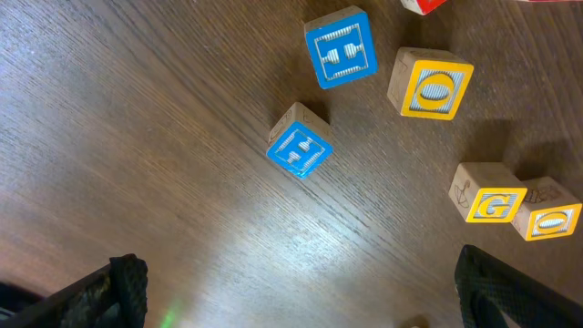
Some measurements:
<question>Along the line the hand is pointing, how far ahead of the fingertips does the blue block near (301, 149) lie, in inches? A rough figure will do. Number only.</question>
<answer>4</answer>
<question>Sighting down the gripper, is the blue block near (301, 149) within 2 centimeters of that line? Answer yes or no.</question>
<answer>Yes</answer>
